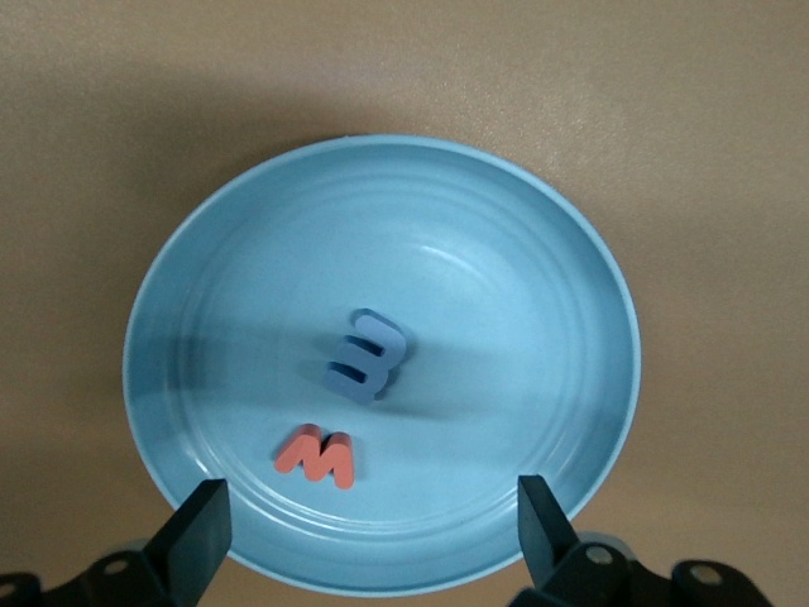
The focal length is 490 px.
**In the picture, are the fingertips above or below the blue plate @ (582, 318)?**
In the picture, the fingertips are below the blue plate @ (582, 318).

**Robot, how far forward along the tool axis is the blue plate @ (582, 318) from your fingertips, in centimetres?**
Looks like 4.0cm.

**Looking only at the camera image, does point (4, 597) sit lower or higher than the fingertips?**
In the camera image, point (4, 597) appears lower than the fingertips.

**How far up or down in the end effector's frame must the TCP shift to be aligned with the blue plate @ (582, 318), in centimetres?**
You'd move 5.0cm up.

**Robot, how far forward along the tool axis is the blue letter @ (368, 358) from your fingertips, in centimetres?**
Looks like 3.6cm.

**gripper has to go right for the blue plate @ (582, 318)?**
Yes

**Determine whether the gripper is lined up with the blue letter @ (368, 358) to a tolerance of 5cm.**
Yes

